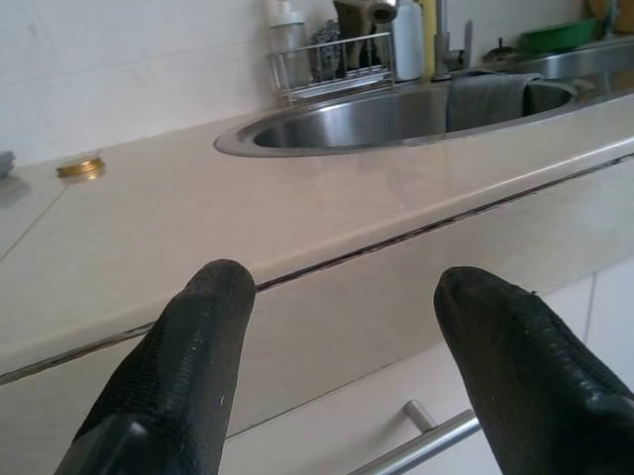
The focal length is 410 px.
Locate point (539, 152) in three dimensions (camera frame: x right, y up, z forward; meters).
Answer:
(0.126, 0.049, 0.225)

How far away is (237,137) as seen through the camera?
1.614 ft

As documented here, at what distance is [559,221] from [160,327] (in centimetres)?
21.7

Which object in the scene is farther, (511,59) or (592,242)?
(511,59)

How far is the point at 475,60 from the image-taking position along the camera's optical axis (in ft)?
2.726

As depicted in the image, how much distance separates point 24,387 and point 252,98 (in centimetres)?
62.0

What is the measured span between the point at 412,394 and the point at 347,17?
0.605 m

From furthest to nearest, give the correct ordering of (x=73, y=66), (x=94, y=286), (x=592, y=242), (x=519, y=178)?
(x=73, y=66) > (x=592, y=242) > (x=519, y=178) > (x=94, y=286)

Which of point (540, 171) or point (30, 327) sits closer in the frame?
point (30, 327)

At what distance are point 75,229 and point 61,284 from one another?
0.297 ft

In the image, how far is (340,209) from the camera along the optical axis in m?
0.203

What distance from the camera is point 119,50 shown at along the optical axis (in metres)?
0.593

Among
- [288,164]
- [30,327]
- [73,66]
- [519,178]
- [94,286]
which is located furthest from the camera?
[73,66]

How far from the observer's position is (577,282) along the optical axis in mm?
252

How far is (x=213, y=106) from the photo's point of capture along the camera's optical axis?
2.199ft

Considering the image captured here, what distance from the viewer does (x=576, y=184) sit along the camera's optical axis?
0.210 meters

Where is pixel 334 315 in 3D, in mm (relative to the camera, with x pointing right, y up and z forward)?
(8, -34, 182)

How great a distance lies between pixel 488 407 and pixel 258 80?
68.9 cm

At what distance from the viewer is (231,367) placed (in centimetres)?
8.3

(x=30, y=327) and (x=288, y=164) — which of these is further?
(x=288, y=164)

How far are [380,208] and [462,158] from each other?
0.082 metres

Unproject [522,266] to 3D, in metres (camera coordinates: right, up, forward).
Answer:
(0.113, -0.015, 0.219)

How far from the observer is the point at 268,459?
20.8 centimetres
